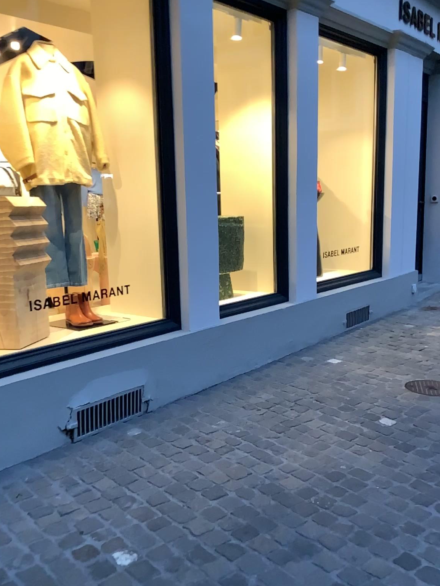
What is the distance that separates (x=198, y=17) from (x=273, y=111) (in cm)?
116

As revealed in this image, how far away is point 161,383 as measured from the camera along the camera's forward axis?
12.1 feet

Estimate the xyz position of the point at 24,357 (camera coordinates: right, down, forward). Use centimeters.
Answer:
(-98, 32, 305)

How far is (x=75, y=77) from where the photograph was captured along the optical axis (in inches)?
149

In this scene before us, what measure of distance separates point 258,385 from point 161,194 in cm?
140

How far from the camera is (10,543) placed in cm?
226

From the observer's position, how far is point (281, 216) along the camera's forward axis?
479 cm

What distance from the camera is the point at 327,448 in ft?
10.0

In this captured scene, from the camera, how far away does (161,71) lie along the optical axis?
3.72m

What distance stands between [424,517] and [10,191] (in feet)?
7.94

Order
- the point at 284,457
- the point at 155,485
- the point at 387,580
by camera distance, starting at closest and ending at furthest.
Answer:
1. the point at 387,580
2. the point at 155,485
3. the point at 284,457

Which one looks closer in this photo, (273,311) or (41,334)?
(41,334)

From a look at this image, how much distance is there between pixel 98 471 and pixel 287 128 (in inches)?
118

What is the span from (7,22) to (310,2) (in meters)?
2.49

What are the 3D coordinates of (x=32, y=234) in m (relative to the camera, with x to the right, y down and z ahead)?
(-1.02, -0.32, 3.32)

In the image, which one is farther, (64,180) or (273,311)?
(273,311)

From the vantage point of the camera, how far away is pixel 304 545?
2227 mm

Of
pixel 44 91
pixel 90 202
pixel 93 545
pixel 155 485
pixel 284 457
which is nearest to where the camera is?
pixel 93 545

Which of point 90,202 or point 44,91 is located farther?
point 90,202

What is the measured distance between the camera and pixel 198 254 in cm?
387

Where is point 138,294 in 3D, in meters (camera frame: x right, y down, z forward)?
(-0.55, 0.01, 4.15)

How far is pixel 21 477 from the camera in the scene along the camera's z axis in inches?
109

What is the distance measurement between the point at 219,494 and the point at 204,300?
61.9 inches
